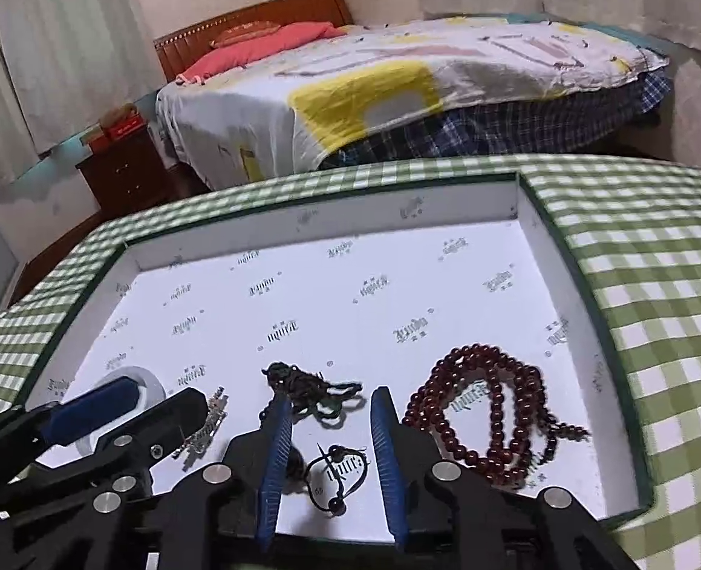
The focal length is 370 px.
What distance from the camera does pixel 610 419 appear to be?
10.7cm

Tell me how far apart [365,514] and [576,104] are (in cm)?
88.1

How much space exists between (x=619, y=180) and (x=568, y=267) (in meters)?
0.228

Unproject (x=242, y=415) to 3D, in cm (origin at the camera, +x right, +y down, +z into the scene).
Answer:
(-5.2, 6.3, 16.9)

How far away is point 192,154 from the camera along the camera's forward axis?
51.29 inches

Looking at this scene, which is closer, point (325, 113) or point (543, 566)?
point (543, 566)

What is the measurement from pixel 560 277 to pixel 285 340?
0.494 ft

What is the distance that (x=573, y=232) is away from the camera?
0.738ft

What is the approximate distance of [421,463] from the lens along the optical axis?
0.081m

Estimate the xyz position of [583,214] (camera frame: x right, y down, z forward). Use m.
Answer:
(0.179, -0.057, 0.241)

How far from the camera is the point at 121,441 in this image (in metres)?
0.091

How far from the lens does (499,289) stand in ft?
0.637

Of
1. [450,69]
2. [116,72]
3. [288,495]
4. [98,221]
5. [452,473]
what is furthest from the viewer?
[98,221]

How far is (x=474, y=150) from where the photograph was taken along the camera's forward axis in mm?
522

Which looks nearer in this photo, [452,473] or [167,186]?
[452,473]

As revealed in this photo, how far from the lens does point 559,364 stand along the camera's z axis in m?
0.150

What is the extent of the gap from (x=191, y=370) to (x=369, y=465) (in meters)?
0.121

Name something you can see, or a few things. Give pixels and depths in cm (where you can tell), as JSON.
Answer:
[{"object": "dark corded pendant", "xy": [310, 386], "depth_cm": 16.5}, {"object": "dark red bead string", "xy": [485, 407]}]
